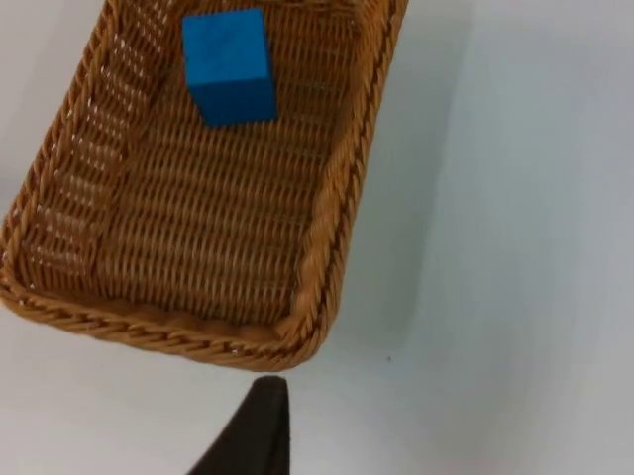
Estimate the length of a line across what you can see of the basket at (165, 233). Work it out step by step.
True size ~ 18.9 cm
Edges: (52, 124), (360, 194)
Size in the image = sqrt((360 - 52)**2 + (194 - 124)**2) = 316 px
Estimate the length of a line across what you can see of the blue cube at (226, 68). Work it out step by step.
True size ~ 5.2 cm
Edges: (185, 73), (271, 63)
Size in the image = sqrt((271 - 185)**2 + (73 - 63)**2) = 87 px
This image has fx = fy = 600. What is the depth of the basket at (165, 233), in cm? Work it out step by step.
Distance = focal length * true size / size in the image = 600 * 18.9 / 316 = 35.9 cm
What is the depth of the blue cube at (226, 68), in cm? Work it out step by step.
Distance = focal length * true size / size in the image = 600 * 5.2 / 87 = 35.9 cm
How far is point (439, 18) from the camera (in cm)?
45.2
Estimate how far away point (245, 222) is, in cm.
39.1
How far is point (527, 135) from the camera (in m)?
0.419
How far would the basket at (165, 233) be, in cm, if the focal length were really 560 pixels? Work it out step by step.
Distance = focal length * true size / size in the image = 560 * 18.9 / 316 = 33.5 cm
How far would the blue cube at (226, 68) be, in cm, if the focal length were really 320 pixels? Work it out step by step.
Distance = focal length * true size / size in the image = 320 * 5.2 / 87 = 19.1 cm
